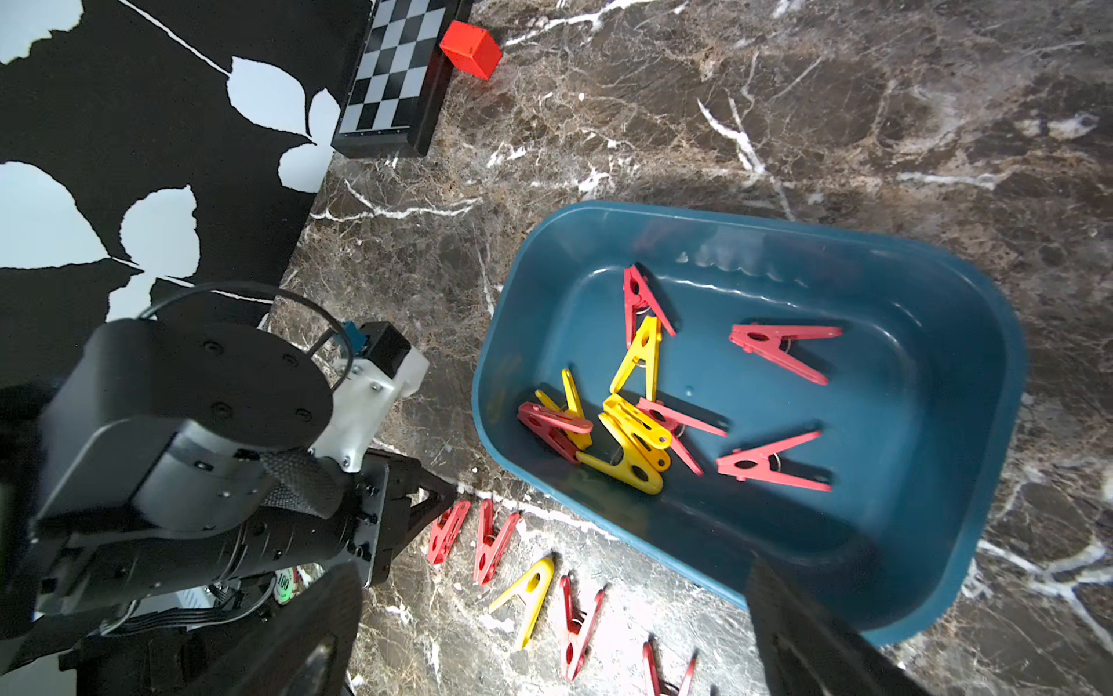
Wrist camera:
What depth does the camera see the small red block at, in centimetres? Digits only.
38.6
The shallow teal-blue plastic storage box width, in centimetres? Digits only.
16.5
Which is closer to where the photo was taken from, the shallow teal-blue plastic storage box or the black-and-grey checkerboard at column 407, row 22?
shallow teal-blue plastic storage box
